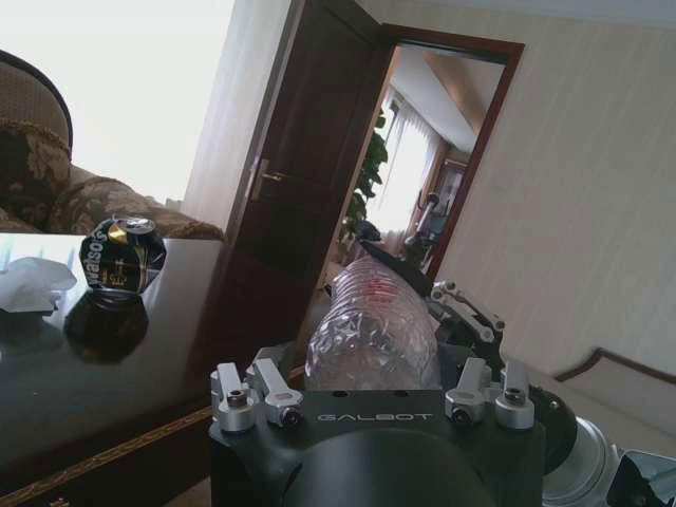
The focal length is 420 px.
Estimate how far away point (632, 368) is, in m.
2.120
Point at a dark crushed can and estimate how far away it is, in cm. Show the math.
Pixel: (123, 254)
Endpoints: (123, 218), (123, 298)
Apparent size = 298 - 218 = 80 px
Real size: about 10.3 cm
Distance from the camera = focal length * real size / apparent size = 420 * 10.3 / 80 = 54.1 cm
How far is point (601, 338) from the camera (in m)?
2.179
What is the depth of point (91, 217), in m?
1.467
